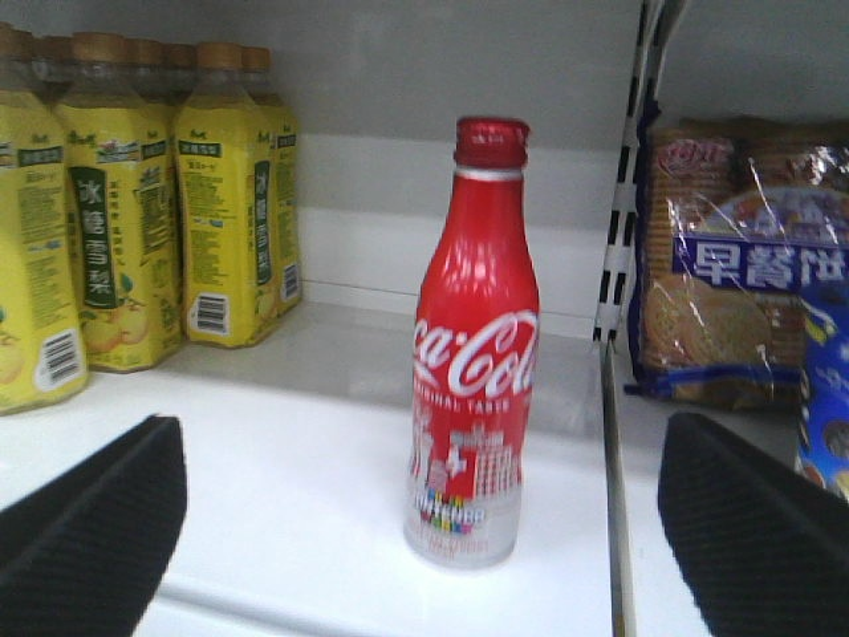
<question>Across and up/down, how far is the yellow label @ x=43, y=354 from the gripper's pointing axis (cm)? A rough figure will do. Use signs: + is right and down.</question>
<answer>(-22, 10)</answer>
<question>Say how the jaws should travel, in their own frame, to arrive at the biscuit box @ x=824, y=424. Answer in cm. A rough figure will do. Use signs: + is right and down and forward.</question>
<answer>(19, 10, 17)</answer>
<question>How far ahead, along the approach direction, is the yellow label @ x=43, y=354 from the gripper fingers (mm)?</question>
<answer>243</answer>
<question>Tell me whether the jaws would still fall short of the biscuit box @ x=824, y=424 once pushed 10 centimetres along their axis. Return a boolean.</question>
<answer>True</answer>
